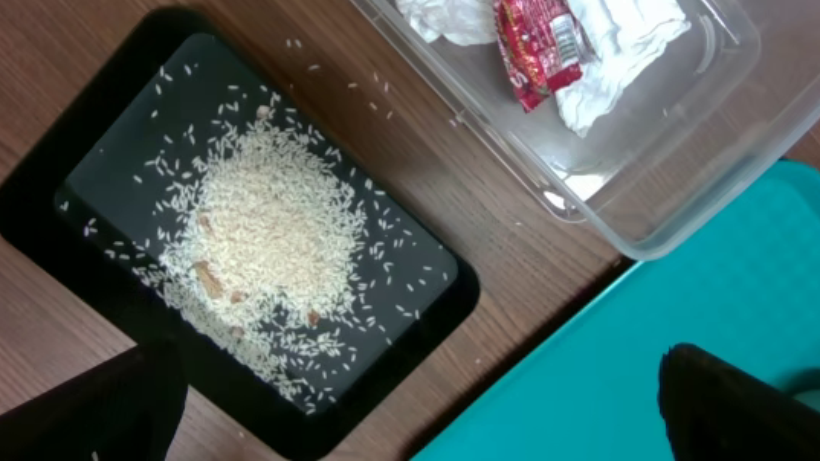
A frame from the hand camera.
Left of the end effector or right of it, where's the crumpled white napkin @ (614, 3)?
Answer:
right
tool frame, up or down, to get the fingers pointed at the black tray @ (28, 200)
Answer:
down
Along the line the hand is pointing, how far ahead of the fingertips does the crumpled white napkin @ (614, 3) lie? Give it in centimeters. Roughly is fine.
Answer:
around 27 centimeters
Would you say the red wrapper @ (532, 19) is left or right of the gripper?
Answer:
right
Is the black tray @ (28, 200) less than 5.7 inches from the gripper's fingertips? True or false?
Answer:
false
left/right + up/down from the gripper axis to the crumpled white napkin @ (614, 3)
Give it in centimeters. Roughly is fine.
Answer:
12 centimeters to the right / 4 centimeters up
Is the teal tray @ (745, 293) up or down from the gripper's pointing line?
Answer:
down
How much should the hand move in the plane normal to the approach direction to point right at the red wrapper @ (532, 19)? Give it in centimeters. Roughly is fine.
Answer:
7 centimeters to the right / 3 centimeters up
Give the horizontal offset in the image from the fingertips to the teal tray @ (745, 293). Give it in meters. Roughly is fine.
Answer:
0.25 meters to the right
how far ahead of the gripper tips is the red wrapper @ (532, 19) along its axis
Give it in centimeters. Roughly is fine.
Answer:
around 26 centimeters
